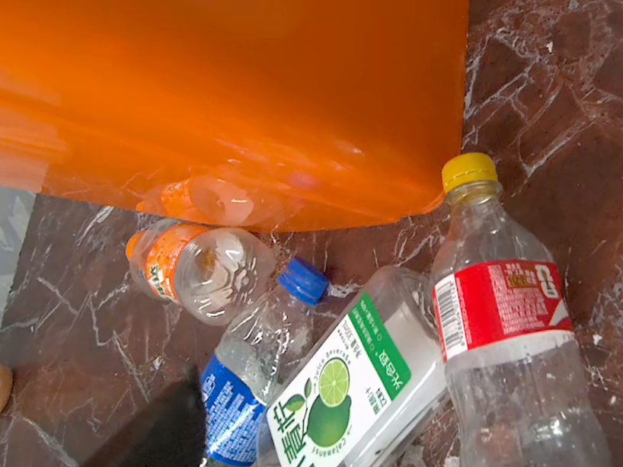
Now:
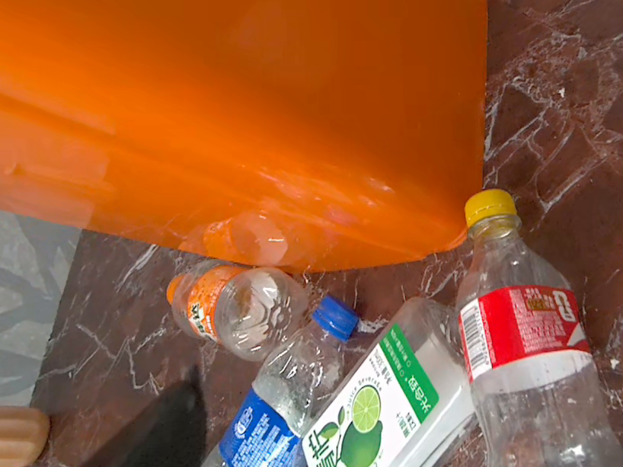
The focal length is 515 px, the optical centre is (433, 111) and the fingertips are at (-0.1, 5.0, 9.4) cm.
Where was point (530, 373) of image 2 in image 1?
[508, 351]
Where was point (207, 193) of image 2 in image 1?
[157, 159]
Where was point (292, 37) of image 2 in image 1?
out of view
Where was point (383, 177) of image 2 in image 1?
[352, 139]
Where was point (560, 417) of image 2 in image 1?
[538, 393]
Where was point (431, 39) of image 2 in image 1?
out of view
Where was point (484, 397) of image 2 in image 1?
[458, 372]
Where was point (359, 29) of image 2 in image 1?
out of view
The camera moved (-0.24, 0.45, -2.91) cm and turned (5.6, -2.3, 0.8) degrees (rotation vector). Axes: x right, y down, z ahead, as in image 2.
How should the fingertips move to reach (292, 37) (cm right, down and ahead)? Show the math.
In image 1: out of view, so can't triangulate
Depth by eye ≈ 23.7 cm
Right of the camera ≈ -6.5 cm
Down from the camera ≈ -3.2 cm
Offset = (right, down, depth) − fingertips = (-6.5, -3.2, 23.7) − (-0.1, 5.0, 9.4) = (-6.4, -8.2, 14.3) cm
Is that point where the fingertips would close? no
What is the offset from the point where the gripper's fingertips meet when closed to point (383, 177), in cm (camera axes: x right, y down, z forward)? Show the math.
In image 1: (352, 139)
Lens distortion: small, but non-square pixels can throw off triangulation
Depth by eye ≈ 28.0 cm
Right of the camera ≈ -2.7 cm
Down from the camera ≈ 3.4 cm
Offset = (right, down, depth) − fingertips = (-2.7, 3.4, 28.0) − (-0.1, 5.0, 9.4) = (-2.6, -1.6, 18.6) cm
Is that point where the fingertips would close? no
